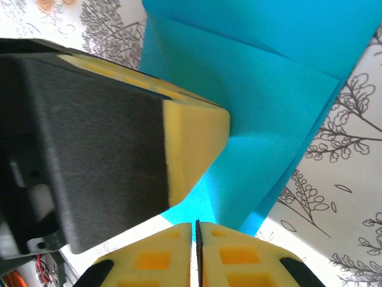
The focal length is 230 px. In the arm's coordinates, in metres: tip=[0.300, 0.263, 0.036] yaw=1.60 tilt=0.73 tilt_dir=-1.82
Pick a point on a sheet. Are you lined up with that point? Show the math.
Sheet: pixel (280, 101)
Going straight down, the gripper lands at: (227, 208)
Error right in the picture ≈ 0.022 m
Error up in the picture ≈ 0.050 m
Picture right, in the arm's axes = (cos(yaw), sin(yaw)) = (cos(1.60), sin(1.60)) = (-0.029, 1.000)
Picture up, in the arm's axes = (-sin(yaw), cos(yaw)) = (-1.000, -0.029)
Move = error right · picture right + error up · picture up = 0.022 · (-0.029, 1.000) + 0.050 · (-1.000, -0.029) = (-0.051, 0.021) m
Target = tip + move = (0.300, 0.263) + (-0.051, 0.021) = (0.249, 0.284) m
Distance to move = √((-0.051)² + 0.021²) = 0.055 m
Lined up (within 0.02 m)? 0.055 ≥ 0.02, so no
